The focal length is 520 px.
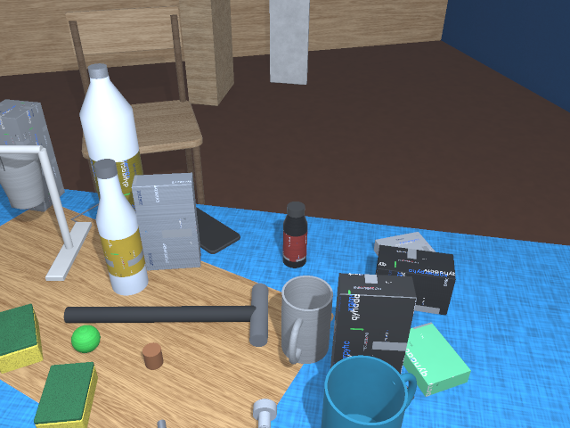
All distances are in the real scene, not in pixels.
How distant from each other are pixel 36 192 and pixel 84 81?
1.344 metres

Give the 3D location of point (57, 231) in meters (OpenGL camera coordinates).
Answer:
(-0.438, -0.033, -1.002)

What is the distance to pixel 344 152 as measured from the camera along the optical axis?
2870 mm

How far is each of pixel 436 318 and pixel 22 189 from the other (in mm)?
718

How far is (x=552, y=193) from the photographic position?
99.79 inches

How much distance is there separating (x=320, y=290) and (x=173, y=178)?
29.6cm

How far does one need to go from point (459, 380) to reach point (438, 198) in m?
1.873

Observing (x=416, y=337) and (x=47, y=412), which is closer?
(x=47, y=412)

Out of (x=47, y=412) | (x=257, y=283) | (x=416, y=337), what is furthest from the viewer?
(x=257, y=283)

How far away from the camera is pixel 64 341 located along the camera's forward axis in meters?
0.777

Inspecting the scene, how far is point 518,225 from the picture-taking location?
91.27 inches

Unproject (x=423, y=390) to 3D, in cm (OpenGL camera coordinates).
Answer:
(18.8, -23.9, -70.5)

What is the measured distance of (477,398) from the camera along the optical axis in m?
0.704

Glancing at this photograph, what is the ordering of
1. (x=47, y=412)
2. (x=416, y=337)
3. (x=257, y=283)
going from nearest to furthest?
(x=47, y=412) < (x=416, y=337) < (x=257, y=283)

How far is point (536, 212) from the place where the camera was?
2401mm

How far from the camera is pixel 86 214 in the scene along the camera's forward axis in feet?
3.446

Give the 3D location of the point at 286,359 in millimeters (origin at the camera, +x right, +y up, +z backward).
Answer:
(2, -211, -754)

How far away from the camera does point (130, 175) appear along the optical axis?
93.8 centimetres

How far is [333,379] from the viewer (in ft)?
2.014

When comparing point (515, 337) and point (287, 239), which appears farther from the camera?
point (287, 239)

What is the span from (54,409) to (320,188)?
1.999 metres

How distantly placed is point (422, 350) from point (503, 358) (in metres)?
0.128

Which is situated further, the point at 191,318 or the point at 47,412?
the point at 191,318
